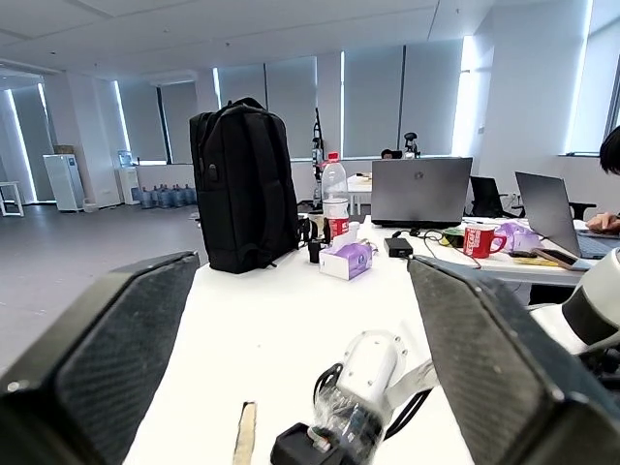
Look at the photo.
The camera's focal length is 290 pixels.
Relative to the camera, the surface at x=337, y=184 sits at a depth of 34.0 inches.
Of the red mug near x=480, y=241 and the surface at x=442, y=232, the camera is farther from the surface at x=442, y=232.
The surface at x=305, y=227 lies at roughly 37.7 inches from the camera.
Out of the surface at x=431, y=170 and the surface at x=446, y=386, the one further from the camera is the surface at x=431, y=170.
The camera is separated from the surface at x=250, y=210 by 29.1 inches.
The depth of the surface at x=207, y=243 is 31.0 inches.
